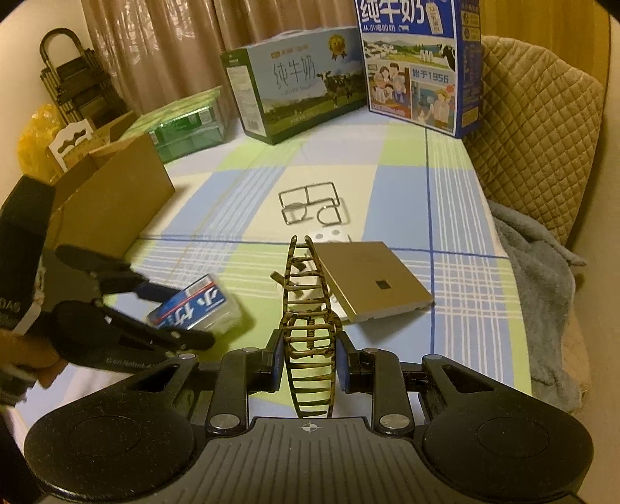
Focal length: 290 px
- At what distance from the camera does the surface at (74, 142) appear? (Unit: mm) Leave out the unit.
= 1112
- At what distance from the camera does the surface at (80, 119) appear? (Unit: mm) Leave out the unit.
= 1225
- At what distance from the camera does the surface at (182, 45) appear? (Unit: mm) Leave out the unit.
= 1157
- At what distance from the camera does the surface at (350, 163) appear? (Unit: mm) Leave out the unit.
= 427
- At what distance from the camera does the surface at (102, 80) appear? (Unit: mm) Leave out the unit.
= 1319
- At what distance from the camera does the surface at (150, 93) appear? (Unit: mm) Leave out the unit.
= 1419
